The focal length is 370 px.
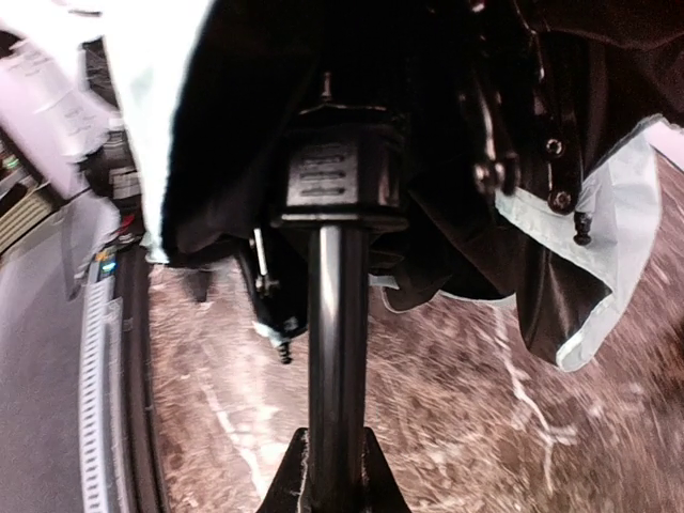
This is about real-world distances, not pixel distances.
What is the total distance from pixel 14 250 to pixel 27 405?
51.4cm

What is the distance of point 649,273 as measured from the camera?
0.894 feet

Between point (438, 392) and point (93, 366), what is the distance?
0.41m

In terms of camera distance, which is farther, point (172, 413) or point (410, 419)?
point (172, 413)

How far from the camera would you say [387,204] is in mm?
55

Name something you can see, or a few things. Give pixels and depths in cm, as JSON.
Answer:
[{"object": "black runner block", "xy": [337, 176], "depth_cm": 5.5}, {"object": "shaft", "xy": [339, 354], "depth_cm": 5.7}]

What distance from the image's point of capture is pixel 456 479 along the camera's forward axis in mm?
232

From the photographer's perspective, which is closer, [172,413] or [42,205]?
[172,413]

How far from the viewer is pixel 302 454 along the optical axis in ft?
0.24

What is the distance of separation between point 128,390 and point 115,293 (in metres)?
0.16

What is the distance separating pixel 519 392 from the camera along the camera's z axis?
25.7 centimetres

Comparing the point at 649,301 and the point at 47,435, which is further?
the point at 47,435

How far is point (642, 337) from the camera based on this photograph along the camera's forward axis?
0.24 meters

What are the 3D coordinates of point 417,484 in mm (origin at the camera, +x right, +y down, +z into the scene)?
(65, 174, 238)

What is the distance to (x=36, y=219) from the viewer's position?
68.8 centimetres

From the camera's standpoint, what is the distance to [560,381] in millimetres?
251

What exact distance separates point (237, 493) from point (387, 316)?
0.21 metres

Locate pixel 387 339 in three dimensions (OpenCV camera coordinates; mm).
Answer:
(50, 74, 322)
